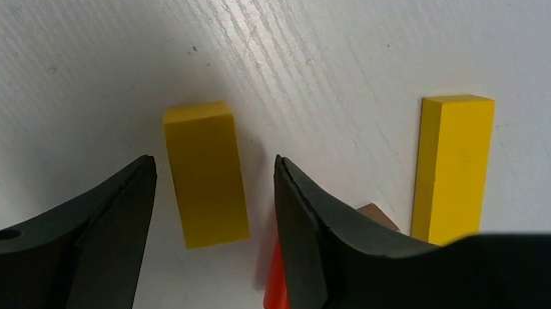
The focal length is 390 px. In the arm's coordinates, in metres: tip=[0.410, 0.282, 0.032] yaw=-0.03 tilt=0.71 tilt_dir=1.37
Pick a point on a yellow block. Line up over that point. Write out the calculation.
Yellow block: at (200, 131)
Where the gripper would land: (214, 165)
Error right in the picture ≈ -0.005 m
Error up in the picture ≈ 0.015 m
Picture right, in the arm's axes = (cos(yaw), sin(yaw)) = (cos(-0.03), sin(-0.03)) = (1.000, -0.030)
Picture up, in the arm's axes = (-sin(yaw), cos(yaw)) = (0.030, 1.000)
Move = error right × picture right + error up × picture up = -0.005 × (1.000, -0.030) + 0.015 × (0.030, 1.000) = (-0.005, 0.015) m
New position = tip + move = (0.410, 0.282) + (-0.005, 0.015) = (0.405, 0.297) m
Distance to move = √((-0.005)² + 0.015²) = 0.016 m
Lined up to begin with (within 0.02 m)? 0.016 < 0.02, so yes
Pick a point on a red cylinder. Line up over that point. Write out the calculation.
Red cylinder: at (276, 298)
Where the gripper would land: (214, 165)
Error right in the picture ≈ 0.027 m
Error up in the picture ≈ -0.061 m
Picture right, in the arm's axes = (cos(yaw), sin(yaw)) = (cos(-0.03), sin(-0.03)) = (1.000, -0.030)
Picture up, in the arm's axes = (-sin(yaw), cos(yaw)) = (0.030, 1.000)
Move = error right × picture right + error up × picture up = 0.027 × (1.000, -0.030) + (-0.061) × (0.030, 1.000) = (0.025, -0.062) m
New position = tip + move = (0.410, 0.282) + (0.025, -0.062) = (0.435, 0.220) m
Distance to move = √(0.025² + (-0.062)²) = 0.067 m
Lined up to begin with (within 0.02 m)? 0.067 ≥ 0.02, so no
